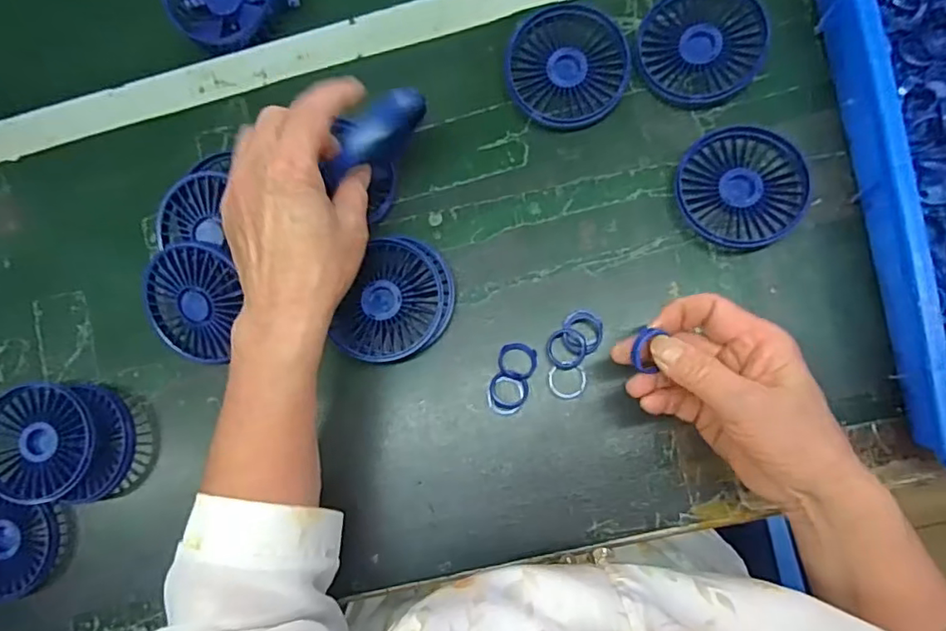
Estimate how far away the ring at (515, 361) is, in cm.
41.3
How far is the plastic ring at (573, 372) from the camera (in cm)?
41.3
